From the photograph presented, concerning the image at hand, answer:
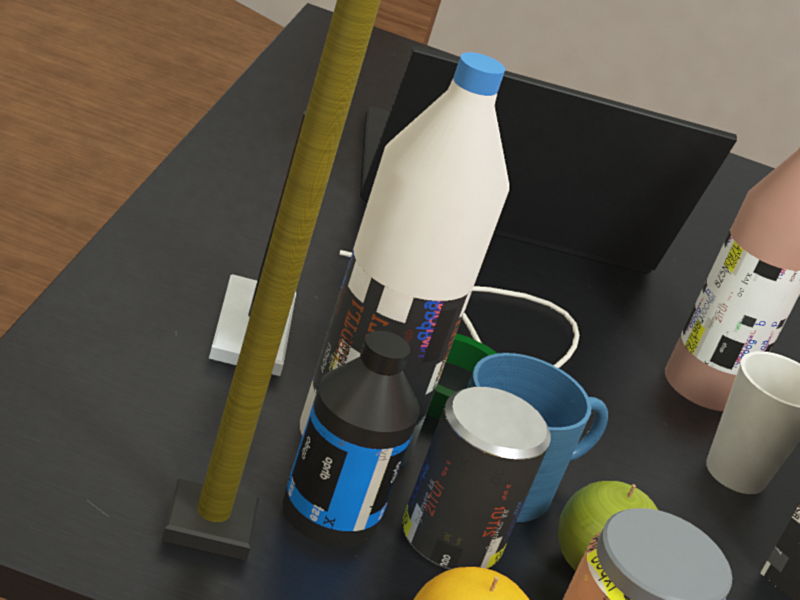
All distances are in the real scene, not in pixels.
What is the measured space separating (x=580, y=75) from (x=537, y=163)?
241.0 cm

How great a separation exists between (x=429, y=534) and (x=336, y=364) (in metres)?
0.137

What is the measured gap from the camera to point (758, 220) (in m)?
1.150

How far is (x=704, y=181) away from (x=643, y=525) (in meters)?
0.541

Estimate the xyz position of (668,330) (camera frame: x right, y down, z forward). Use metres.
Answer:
(0.257, 0.029, 1.331)

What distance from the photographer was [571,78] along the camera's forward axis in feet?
12.049

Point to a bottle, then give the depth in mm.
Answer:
(353, 445), 896 mm

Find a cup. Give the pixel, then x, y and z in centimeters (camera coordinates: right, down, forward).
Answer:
(757, 423), at (28.1, 9.7, 109.4)

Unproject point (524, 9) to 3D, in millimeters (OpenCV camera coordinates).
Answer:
(330, -769, 3686)

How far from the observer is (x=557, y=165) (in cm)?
131.5

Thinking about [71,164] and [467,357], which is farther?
[71,164]

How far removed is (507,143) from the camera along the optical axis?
130.0cm

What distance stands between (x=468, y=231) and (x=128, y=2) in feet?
10.647

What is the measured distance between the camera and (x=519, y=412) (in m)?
0.938

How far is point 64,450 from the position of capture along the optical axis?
944 millimetres

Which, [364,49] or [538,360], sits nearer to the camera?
[364,49]

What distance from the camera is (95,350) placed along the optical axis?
1.048 meters

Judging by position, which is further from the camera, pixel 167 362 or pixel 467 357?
pixel 467 357

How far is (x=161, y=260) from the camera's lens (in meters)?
1.179
